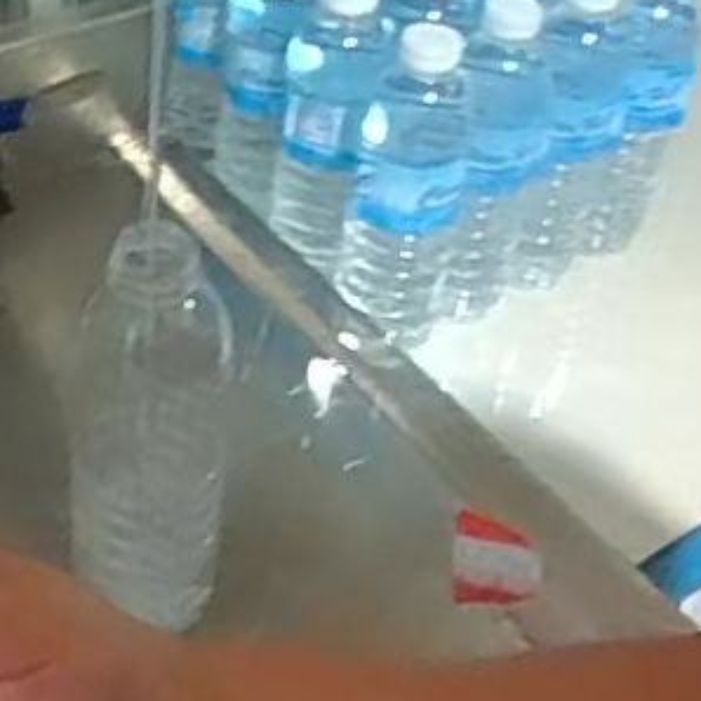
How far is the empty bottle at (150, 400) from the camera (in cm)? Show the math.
Endpoints: (161, 219), (137, 617)
Real span ≈ 15.7 cm
Span in pixels = √((161 − 137)² + (617 − 219)²) = 399 px
Focal length ≈ 1310 px
Depth = focal length × real span / span in pixels = 1310 × 15.7 / 399 = 51.5 cm
